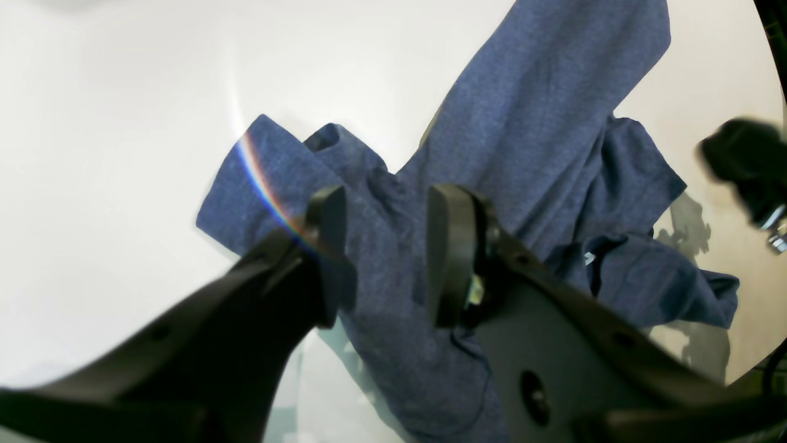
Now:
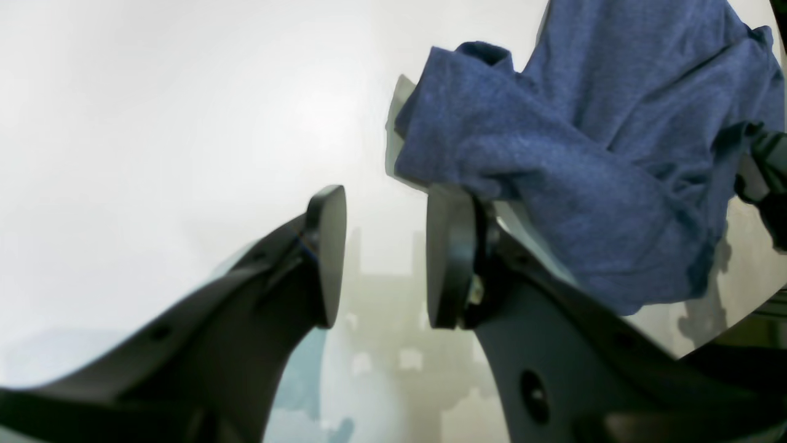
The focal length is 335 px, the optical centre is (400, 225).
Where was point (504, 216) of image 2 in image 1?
hidden
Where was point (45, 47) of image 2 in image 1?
[148, 133]
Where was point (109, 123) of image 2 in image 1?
[190, 192]
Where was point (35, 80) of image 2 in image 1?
[138, 158]
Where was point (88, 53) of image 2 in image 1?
[180, 138]
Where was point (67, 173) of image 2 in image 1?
[153, 232]
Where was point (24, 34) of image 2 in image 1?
[134, 123]
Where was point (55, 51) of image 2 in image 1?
[156, 136]
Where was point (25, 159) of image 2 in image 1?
[123, 220]
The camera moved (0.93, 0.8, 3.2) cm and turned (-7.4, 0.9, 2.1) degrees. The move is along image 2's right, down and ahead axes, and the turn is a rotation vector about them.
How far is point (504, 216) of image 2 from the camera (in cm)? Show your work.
Same point in image 1: hidden, so can't triangulate
Depth by eye ≈ 23.2 cm
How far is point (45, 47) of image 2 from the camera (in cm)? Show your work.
Same point in image 1: (148, 133)
Lens distortion: too large to triangulate
Depth by eye ≈ 13.7 cm
